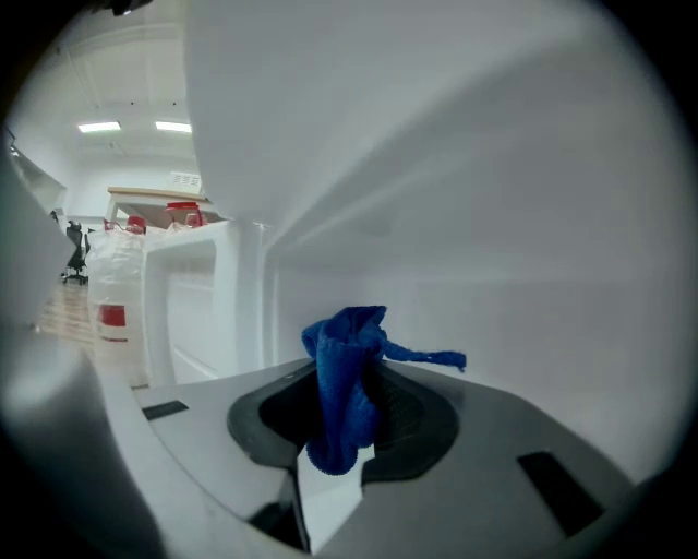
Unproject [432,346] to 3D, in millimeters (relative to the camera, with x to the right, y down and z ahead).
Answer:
(85, 71, 152)

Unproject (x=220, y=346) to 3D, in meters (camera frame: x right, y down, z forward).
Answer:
(-0.115, 0.062, 0.119)

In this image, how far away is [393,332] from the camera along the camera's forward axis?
173 millimetres

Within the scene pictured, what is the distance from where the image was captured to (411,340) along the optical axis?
0.164m

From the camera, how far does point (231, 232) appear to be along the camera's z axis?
11.9 centimetres

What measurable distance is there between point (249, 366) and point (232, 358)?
0.051 feet

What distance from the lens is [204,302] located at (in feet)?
0.550

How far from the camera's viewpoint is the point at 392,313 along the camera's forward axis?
0.174 meters

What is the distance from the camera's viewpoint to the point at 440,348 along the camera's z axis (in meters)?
0.146

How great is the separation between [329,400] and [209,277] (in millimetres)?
195

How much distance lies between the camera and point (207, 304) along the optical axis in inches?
6.52

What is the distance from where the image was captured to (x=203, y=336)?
0.164 metres

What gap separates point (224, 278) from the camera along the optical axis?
0.396ft

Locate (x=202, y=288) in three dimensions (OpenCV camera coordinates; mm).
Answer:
(-190, 15, 171)
